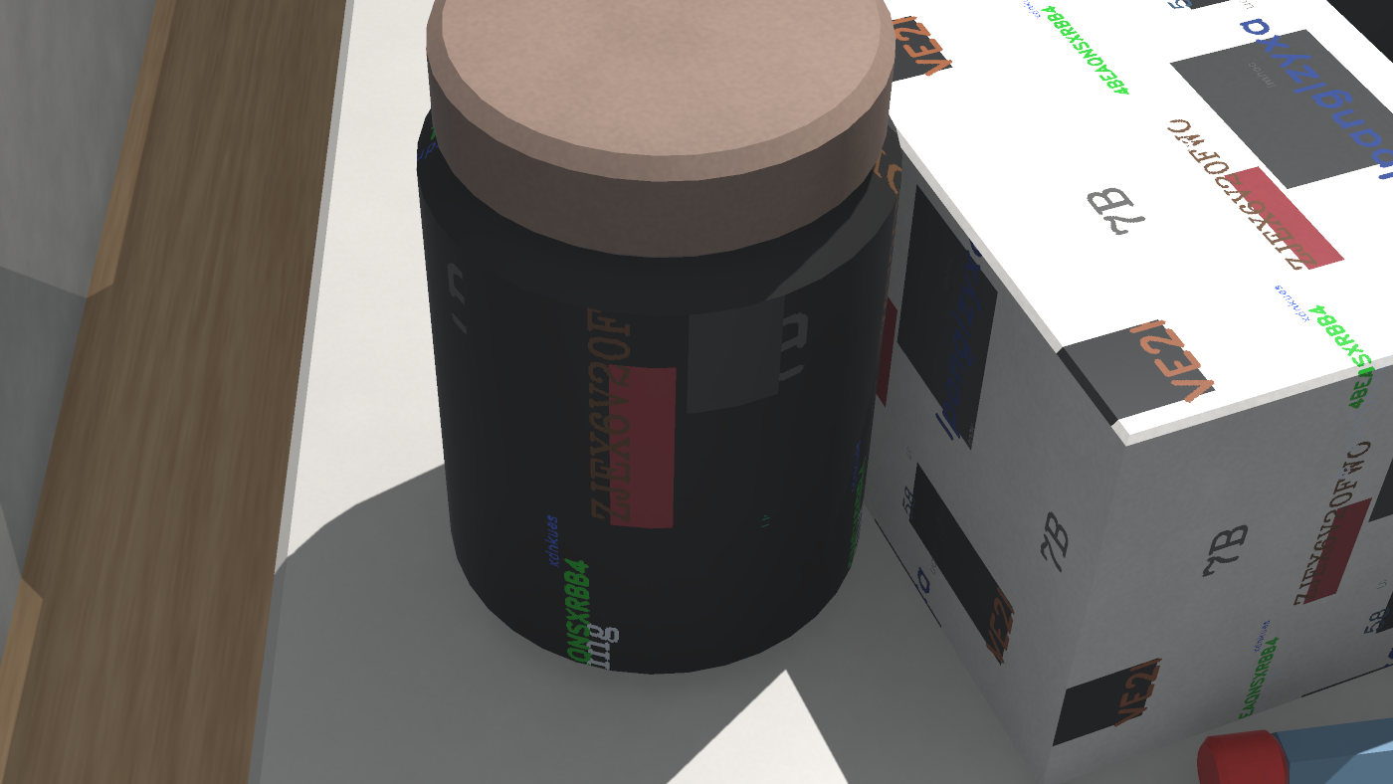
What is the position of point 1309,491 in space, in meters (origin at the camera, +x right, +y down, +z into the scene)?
(0.076, 0.012, 0.258)

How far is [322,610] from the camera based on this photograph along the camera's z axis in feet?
1.00

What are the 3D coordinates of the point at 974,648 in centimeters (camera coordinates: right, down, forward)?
(3.9, 3.6, 29.3)

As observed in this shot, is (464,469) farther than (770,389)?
Yes

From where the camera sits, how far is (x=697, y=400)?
252 mm

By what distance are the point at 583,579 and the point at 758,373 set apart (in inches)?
1.72

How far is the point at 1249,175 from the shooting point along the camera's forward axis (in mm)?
268

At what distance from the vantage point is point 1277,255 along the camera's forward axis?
257 millimetres

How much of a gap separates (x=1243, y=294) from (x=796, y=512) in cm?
6.4

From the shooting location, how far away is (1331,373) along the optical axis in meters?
0.24

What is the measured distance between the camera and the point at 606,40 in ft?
0.80

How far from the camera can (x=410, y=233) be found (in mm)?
362

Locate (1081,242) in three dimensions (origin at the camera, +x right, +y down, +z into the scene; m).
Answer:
(0.047, -0.018, 0.258)

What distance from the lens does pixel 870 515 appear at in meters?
0.32

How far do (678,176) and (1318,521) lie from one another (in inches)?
3.78

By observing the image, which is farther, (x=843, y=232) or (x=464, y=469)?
(x=464, y=469)

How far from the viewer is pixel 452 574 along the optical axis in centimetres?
30.9

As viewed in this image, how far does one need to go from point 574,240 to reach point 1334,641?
12.4cm

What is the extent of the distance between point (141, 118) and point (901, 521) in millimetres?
1381

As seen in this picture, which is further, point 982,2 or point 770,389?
point 982,2

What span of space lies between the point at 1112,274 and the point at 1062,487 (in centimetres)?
2.7
